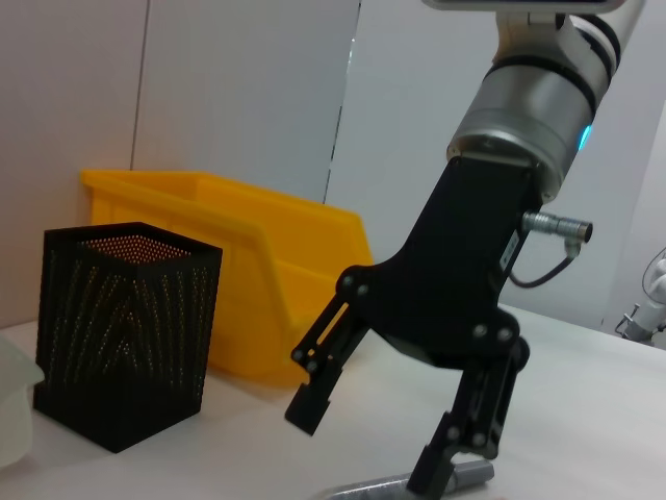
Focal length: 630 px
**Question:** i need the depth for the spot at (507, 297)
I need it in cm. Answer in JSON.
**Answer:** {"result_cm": 85}

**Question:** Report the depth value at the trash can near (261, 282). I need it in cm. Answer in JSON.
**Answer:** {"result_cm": 43}

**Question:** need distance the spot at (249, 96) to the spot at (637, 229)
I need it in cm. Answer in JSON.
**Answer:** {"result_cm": 210}

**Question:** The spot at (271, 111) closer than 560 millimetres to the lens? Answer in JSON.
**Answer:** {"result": false}

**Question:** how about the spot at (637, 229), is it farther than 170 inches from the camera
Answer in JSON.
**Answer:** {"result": false}

